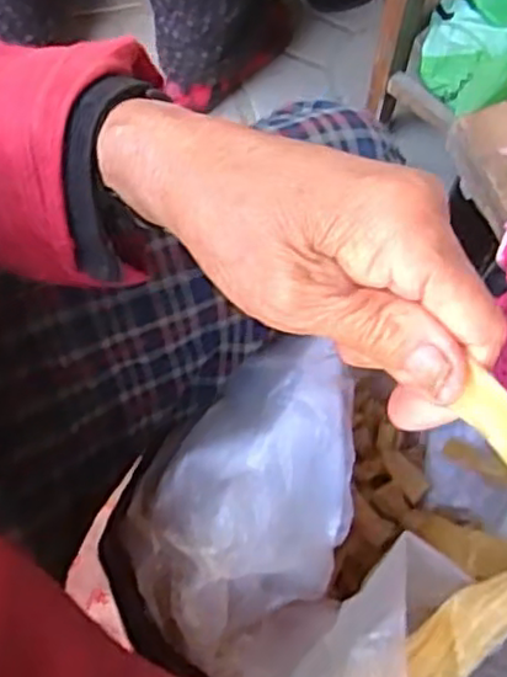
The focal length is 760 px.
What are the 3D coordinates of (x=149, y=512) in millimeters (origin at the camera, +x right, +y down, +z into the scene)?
(-55, 91, 445)

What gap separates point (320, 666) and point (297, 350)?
159mm

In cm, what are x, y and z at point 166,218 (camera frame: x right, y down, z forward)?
(-2.7, -3.8, 23.6)

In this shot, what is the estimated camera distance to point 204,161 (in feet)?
0.73

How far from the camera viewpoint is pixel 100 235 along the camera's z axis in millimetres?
264

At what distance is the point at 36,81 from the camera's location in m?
0.26

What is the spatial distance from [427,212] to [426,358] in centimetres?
4.1

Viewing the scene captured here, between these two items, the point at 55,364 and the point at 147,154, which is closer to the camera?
the point at 147,154

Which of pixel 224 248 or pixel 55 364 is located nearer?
pixel 224 248

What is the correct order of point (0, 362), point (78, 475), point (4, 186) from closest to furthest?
point (4, 186) → point (0, 362) → point (78, 475)

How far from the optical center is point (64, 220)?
0.862 ft

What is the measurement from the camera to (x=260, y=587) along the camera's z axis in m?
0.44

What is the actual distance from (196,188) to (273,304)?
4.2cm

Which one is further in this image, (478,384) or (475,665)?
(475,665)

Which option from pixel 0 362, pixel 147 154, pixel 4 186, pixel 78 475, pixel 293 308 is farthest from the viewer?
pixel 78 475

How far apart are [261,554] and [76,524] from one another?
11.2 cm

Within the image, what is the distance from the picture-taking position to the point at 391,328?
213mm

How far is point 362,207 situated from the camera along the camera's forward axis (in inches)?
8.13

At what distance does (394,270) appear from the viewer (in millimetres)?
206

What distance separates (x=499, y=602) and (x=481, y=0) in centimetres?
57.5

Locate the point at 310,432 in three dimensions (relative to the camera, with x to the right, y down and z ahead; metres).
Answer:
(0.032, 0.048, 0.426)

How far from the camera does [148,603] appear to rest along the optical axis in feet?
1.40
